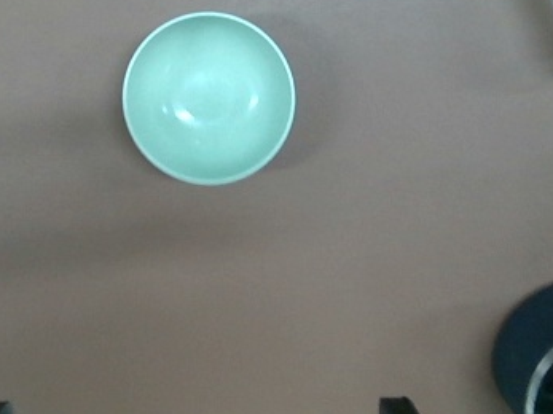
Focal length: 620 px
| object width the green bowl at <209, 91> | 13.5 centimeters |
